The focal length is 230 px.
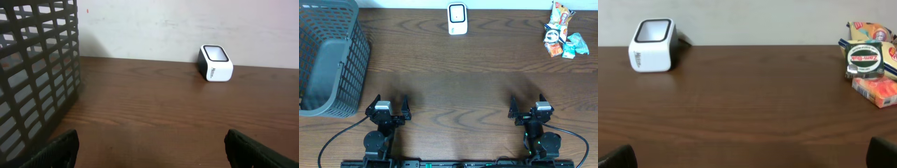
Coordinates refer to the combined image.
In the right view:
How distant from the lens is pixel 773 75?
1.581 feet

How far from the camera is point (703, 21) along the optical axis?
1.918 ft

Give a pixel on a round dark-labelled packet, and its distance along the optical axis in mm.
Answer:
(866, 60), 412 mm

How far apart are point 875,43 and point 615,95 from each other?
1.657 ft

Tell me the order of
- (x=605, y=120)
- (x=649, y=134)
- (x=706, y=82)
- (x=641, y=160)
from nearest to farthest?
(x=641, y=160), (x=649, y=134), (x=605, y=120), (x=706, y=82)

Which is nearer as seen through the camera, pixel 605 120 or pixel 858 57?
pixel 605 120

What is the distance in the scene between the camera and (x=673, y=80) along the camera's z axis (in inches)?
18.73

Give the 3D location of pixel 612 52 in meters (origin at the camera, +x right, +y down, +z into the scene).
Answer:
(-0.364, -0.085, 0.603)

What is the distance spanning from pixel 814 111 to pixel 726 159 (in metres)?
0.169

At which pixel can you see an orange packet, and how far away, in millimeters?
(880, 91), 377 millimeters

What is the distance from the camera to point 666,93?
1.422 ft

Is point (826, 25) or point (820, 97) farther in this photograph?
point (826, 25)

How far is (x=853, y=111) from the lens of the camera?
14.85 inches

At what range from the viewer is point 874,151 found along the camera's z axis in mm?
89

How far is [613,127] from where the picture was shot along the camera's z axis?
0.360 m

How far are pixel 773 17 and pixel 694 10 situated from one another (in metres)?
0.200

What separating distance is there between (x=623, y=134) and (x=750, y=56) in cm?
32.6

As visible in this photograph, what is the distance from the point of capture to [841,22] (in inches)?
22.59

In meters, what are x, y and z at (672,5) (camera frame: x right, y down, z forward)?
(-0.188, -0.198, 0.564)
